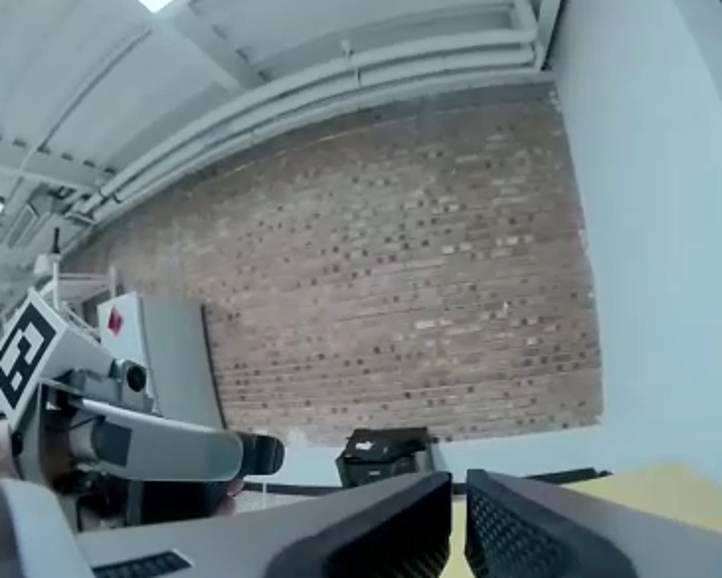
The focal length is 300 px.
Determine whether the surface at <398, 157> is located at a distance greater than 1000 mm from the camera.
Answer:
yes
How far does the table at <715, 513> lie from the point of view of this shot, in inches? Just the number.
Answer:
7.3
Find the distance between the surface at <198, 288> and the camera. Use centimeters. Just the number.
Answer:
248.4
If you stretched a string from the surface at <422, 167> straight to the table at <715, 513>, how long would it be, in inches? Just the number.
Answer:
80.4
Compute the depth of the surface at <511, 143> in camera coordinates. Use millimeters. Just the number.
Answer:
1639
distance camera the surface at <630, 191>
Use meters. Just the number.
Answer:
0.879
